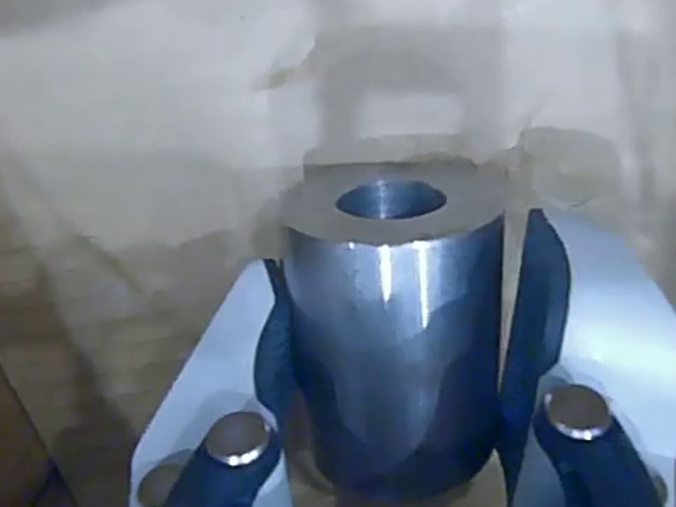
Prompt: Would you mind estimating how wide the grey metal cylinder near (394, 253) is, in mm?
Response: Roughly 33 mm.

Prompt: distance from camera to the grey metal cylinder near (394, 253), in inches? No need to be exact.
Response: The depth is 4 in.

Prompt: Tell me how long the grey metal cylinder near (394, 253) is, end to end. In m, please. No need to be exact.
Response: close to 0.06 m

